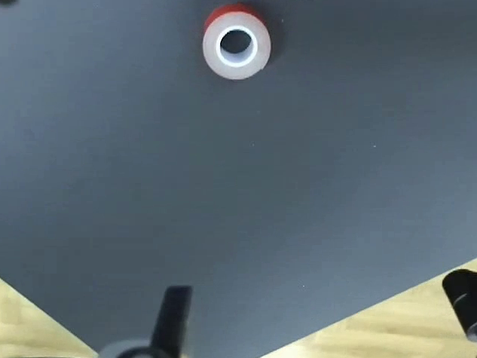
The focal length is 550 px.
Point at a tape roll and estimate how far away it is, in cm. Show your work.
Position in the image: (232, 18)
Endpoints: (203, 42), (270, 42)
Apparent size = 270 - 203 = 67 px
Real size ~ 5.2 cm
Depth = focal length * real size / apparent size = 550 * 5.2 / 67 = 42.7 cm
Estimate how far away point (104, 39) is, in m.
0.443
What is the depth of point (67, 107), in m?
0.479
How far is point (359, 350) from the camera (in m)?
1.927
